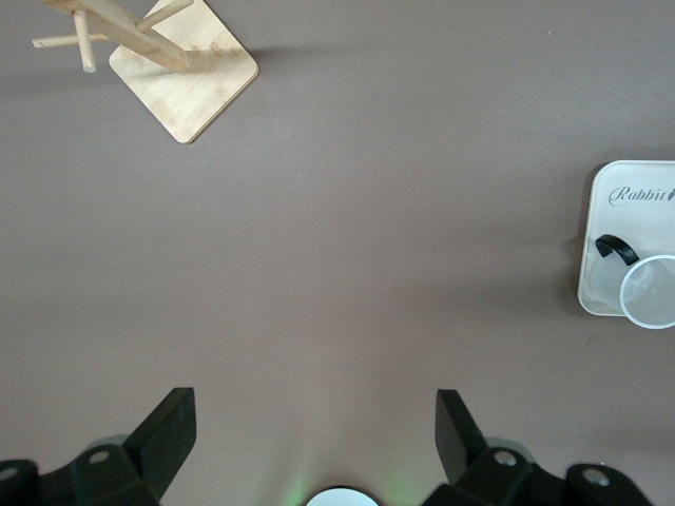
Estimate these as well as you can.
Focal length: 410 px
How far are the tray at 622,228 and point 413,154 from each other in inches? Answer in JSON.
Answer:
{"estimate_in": 12.4}
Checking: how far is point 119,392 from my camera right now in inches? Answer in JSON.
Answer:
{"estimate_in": 27.2}
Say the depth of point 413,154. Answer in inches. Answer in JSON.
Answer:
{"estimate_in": 22.9}
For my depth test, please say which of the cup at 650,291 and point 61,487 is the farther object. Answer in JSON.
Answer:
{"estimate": "cup at 650,291"}
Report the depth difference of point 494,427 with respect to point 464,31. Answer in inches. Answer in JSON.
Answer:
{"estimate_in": 4.0}
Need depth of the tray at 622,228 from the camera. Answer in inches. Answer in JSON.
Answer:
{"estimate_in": 22.6}
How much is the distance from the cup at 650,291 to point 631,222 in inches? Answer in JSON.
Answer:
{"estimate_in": 3.9}
